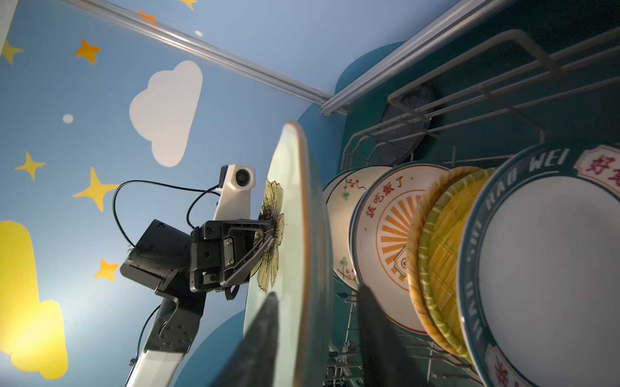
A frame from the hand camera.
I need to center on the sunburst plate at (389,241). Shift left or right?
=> right
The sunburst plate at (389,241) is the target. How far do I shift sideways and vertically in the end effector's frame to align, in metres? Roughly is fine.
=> 0.10 m to the right; 0.11 m down
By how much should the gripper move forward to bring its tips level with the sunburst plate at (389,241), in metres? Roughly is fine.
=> 0.16 m
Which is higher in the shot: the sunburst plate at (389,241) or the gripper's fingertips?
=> the sunburst plate at (389,241)
